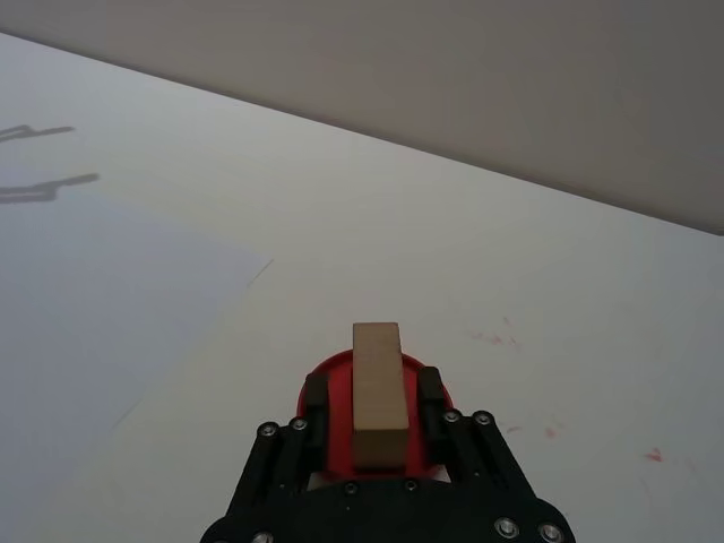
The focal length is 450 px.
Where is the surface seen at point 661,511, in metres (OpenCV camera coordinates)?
(0.116, 0.094, 0.172)

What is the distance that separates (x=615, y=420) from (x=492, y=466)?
0.108 metres

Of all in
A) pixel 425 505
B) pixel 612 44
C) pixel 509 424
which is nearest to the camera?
pixel 425 505

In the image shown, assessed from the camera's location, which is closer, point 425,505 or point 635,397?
point 425,505

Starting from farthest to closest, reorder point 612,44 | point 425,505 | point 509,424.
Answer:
point 612,44
point 509,424
point 425,505

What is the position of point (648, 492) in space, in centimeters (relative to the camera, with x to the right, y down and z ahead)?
(11.5, 8.9, 17.8)

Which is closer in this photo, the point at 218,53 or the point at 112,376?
the point at 112,376

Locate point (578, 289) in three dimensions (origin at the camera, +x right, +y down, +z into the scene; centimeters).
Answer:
(12.8, 1.0, 26.6)

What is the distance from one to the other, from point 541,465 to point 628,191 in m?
0.248

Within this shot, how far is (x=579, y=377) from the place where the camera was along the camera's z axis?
218 mm

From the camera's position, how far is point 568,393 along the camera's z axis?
0.691 ft

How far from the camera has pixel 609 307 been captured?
0.256 meters

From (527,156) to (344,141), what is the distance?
15.0 cm

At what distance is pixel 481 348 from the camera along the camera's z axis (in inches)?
8.93

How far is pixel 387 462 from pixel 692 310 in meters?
0.223

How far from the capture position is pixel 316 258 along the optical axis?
10.45 inches

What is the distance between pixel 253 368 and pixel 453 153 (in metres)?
0.258

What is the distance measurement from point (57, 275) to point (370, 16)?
0.281 m

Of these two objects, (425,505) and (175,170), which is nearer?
(425,505)

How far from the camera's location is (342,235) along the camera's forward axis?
283 millimetres

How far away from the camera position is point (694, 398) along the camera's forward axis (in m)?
0.215

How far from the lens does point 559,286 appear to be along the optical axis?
0.872 ft

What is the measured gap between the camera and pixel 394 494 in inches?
4.19
